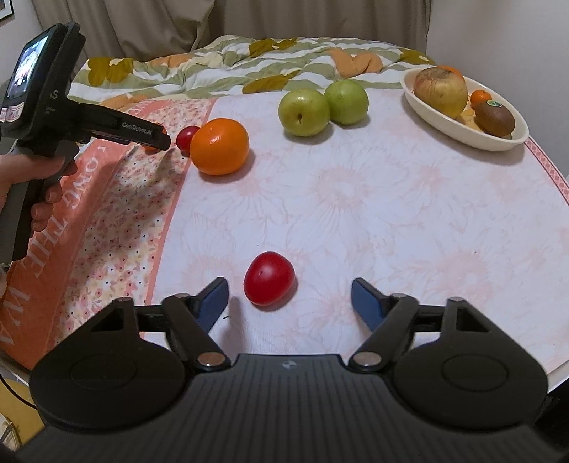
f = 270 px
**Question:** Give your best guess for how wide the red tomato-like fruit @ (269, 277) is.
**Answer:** 29 mm

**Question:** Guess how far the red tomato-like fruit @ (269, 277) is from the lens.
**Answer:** 161 mm

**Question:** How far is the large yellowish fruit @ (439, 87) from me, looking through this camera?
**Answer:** 243 mm

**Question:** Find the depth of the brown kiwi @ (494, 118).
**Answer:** 244 mm

